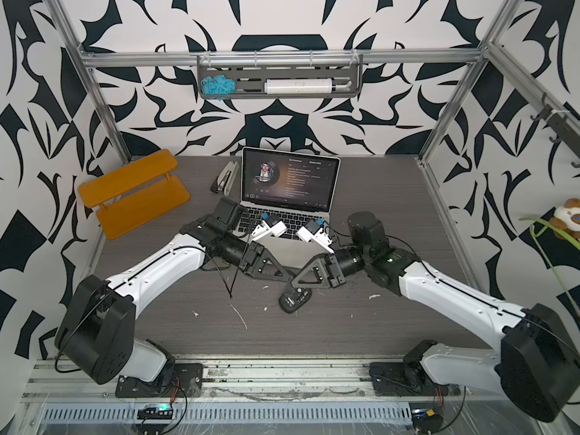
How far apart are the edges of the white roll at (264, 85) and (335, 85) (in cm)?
20.4
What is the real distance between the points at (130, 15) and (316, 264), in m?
0.811
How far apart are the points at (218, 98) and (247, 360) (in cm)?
71.9
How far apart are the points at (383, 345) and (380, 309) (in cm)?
9.0
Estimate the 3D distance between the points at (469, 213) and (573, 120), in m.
0.414
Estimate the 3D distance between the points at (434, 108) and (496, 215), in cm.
41.2
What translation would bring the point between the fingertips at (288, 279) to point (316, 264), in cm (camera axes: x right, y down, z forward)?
5.6, -3.5, -1.2
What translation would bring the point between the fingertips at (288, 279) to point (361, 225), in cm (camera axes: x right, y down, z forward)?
14.2, -12.0, -4.1
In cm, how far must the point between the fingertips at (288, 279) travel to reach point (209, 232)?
19.8
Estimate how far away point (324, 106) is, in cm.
110.0
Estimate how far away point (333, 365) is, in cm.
77.9
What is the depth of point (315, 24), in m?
0.885
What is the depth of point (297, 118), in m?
1.137
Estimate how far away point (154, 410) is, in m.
0.733
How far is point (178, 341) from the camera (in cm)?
81.0
